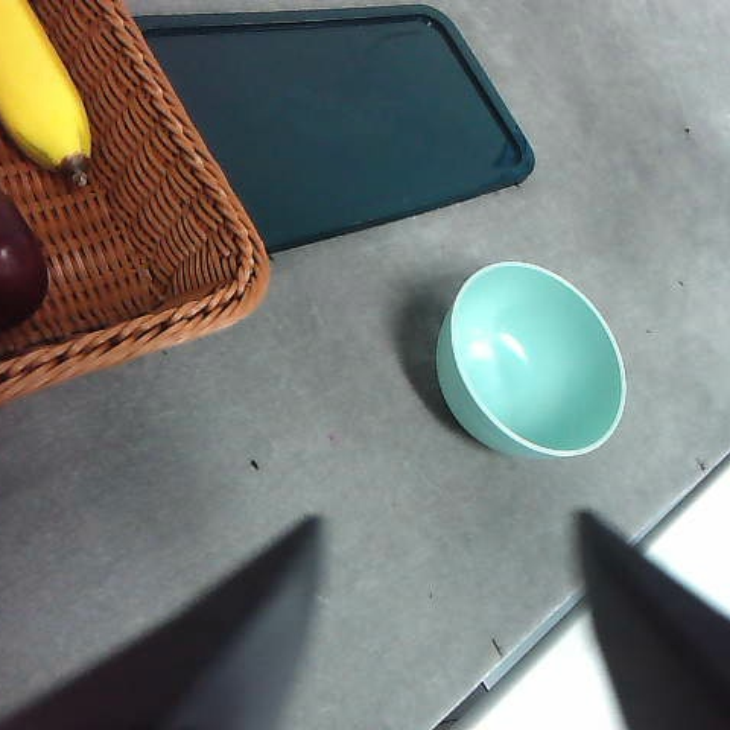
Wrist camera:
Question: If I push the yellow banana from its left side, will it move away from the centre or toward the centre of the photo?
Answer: toward the centre

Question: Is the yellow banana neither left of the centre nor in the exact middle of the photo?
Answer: no

